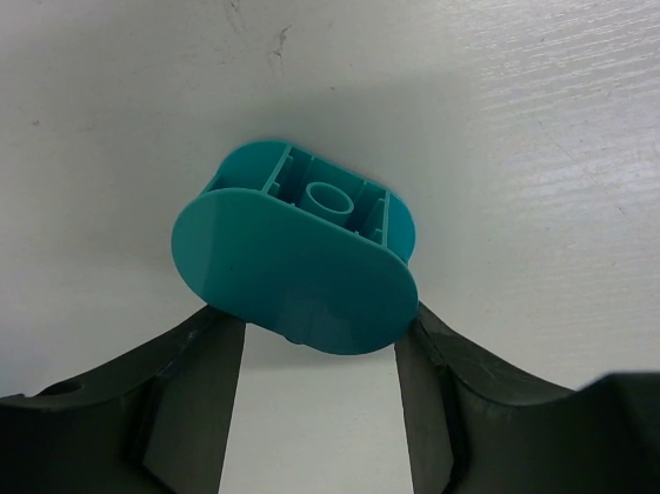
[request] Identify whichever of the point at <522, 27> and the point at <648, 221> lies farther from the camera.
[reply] The point at <648, 221>
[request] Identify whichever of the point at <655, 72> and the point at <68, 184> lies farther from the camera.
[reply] The point at <68, 184>
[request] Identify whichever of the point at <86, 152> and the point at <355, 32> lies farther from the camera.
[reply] The point at <86, 152>
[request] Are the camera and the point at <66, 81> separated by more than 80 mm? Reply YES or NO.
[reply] YES
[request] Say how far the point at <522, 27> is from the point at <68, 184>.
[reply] 136 mm
